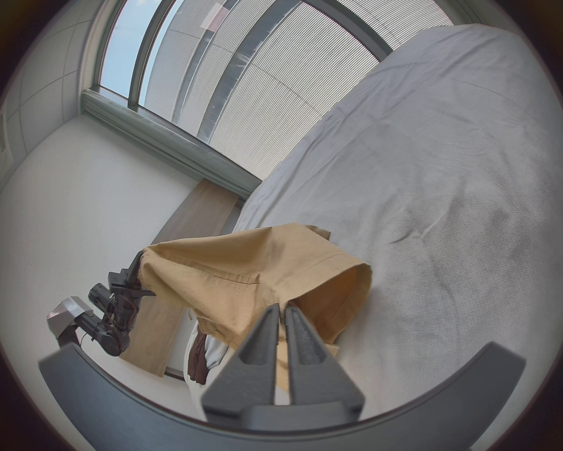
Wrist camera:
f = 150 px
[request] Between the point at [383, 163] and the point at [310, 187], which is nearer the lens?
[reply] the point at [383, 163]
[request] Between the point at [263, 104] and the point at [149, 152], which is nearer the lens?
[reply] the point at [263, 104]
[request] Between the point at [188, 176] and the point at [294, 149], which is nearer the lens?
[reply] the point at [294, 149]
